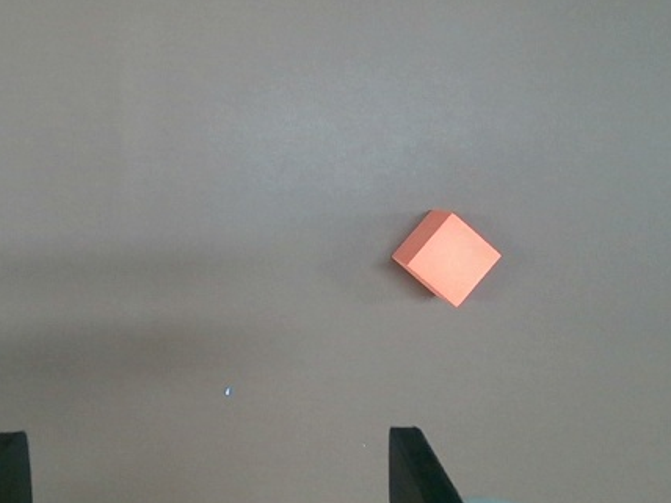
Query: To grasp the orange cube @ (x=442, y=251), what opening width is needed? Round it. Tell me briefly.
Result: Something like 7 cm.
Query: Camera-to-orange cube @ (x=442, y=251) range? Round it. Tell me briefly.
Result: Roughly 53 cm from the viewpoint.
